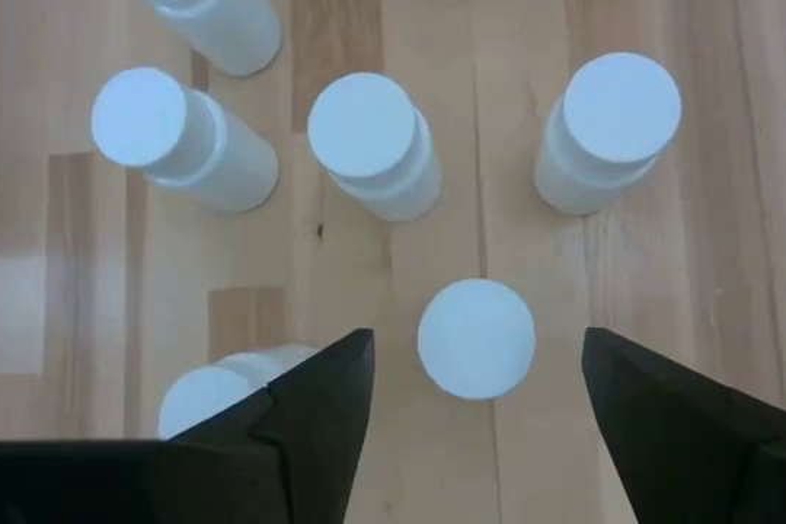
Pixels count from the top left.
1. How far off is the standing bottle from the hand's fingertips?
3.3 cm
